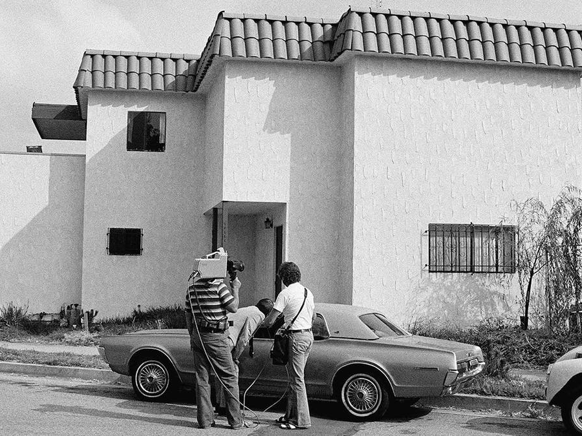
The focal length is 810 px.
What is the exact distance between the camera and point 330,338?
9.67m

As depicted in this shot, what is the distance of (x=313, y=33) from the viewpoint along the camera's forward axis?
53.1ft

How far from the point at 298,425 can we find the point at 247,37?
9169mm

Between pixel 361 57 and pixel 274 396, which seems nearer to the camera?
pixel 274 396

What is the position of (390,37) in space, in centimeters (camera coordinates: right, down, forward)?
(189, -344, 1542)

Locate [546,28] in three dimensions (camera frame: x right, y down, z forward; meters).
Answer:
(5.04, -3.75, 16.07)

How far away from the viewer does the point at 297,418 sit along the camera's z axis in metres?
8.64

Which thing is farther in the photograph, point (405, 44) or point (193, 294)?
point (405, 44)

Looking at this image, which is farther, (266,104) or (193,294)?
(266,104)

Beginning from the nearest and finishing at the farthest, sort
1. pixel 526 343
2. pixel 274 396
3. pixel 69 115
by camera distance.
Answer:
pixel 274 396, pixel 526 343, pixel 69 115

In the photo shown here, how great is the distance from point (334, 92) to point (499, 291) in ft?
16.8

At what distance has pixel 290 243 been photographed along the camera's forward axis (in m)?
16.0

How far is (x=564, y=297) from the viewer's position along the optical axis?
14291mm

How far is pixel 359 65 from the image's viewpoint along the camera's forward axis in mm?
15520

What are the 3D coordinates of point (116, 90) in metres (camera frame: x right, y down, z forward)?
(-4.05, -2.96, 18.71)

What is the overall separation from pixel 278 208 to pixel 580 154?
20.2 ft

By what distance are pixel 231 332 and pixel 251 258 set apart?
1029 centimetres

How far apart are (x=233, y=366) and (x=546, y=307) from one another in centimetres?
838

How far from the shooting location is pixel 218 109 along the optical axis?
55.7ft

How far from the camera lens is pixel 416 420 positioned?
9499mm

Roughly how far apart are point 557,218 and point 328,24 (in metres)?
5.86

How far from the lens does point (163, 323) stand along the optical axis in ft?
55.6

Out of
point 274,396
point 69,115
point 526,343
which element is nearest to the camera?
point 274,396
